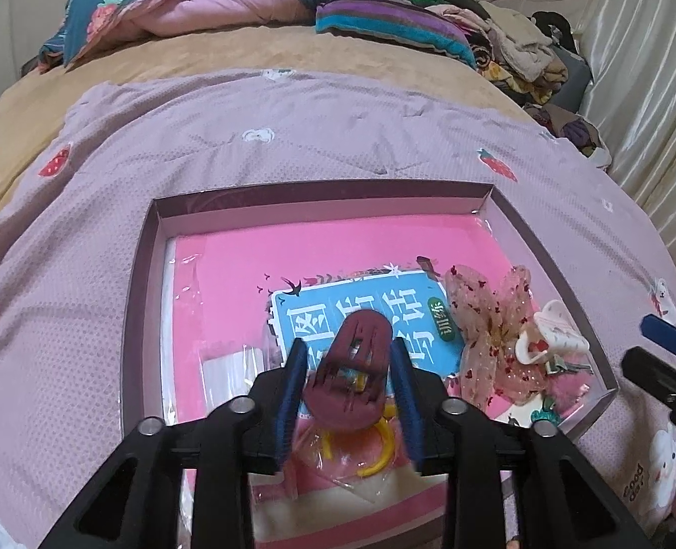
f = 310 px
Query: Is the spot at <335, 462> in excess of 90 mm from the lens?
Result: Yes.
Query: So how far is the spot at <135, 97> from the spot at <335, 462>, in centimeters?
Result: ~48.9 cm.
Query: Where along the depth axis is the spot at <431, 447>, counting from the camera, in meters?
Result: ~0.062 m.
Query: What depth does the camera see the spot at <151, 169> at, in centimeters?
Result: ~23.9 cm.
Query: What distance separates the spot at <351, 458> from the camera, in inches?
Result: ~5.5 in.
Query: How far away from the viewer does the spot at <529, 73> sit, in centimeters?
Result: ~113.0 cm.
